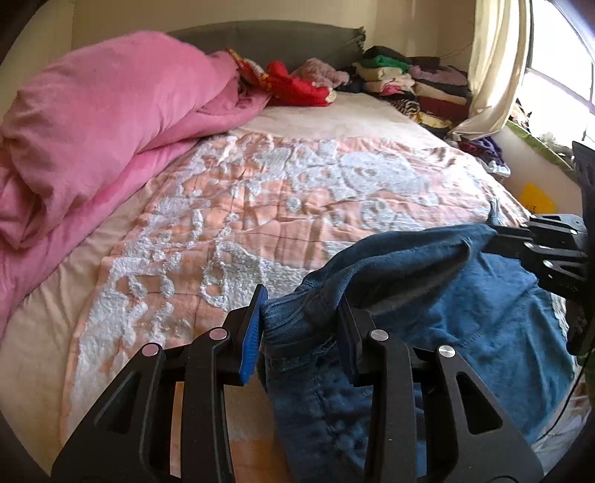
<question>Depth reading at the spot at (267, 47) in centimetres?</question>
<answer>~130.7 centimeters</answer>
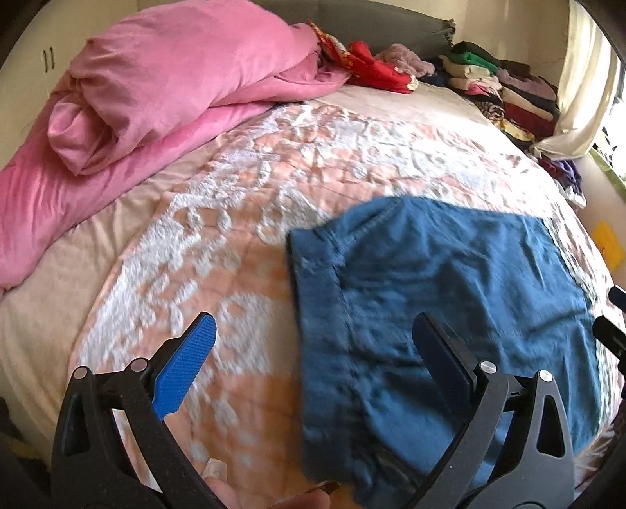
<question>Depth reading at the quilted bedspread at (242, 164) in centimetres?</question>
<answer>~32.4 centimeters</answer>
